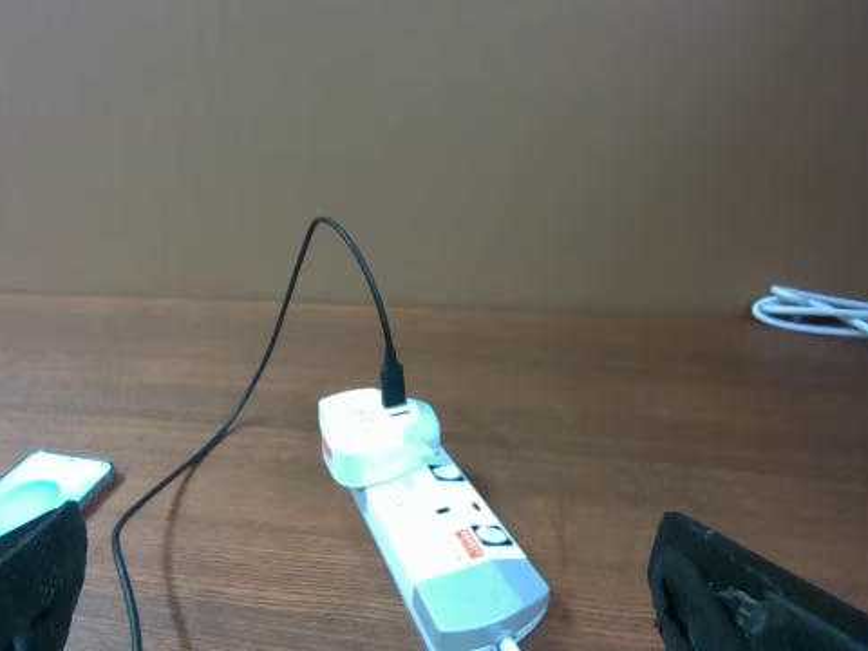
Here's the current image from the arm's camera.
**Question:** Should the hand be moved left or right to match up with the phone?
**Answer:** left

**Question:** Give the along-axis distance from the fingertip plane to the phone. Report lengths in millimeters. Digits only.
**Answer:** 229

